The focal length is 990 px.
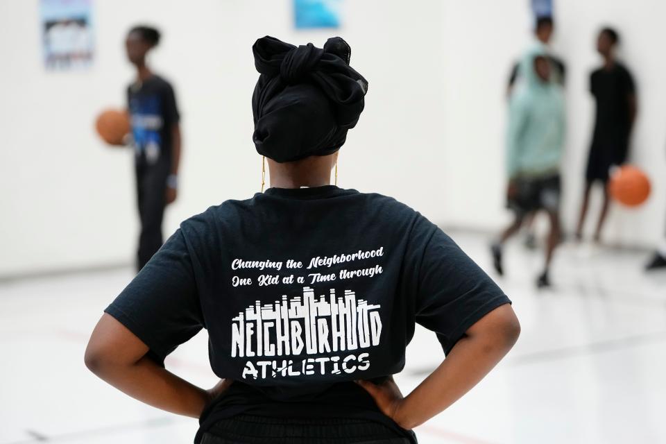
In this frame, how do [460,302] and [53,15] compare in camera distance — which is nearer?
[460,302]

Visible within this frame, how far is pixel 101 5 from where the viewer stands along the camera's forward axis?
365 inches

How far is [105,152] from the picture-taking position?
9391mm

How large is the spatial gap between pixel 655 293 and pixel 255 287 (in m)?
6.10

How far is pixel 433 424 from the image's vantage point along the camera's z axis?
4.52 metres

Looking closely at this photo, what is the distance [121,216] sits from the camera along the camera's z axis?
9531 millimetres

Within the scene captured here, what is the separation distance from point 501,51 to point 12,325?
5.99m

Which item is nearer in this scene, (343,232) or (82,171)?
(343,232)

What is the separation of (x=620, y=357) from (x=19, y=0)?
6.19m

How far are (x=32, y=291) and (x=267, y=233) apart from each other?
7.27m

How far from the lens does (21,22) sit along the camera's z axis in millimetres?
8891

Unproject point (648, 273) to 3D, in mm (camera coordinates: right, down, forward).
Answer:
(2606, 427, 8148)

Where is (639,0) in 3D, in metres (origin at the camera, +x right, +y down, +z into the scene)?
(2.77, -2.00, 8.90)

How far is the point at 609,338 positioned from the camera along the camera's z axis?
6.00 meters

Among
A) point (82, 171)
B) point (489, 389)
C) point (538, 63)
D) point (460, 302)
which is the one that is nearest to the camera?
point (460, 302)

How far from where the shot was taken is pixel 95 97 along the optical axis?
930cm

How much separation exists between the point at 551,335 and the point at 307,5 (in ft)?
17.7

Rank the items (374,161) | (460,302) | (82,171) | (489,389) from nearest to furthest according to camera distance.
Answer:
1. (460,302)
2. (489,389)
3. (82,171)
4. (374,161)

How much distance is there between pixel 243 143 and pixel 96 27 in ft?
5.94

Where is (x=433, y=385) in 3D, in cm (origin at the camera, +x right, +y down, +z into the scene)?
(19, 30, 184)

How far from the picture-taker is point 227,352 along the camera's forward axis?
179 centimetres

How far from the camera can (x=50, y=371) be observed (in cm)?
573

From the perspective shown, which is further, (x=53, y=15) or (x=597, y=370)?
(x=53, y=15)
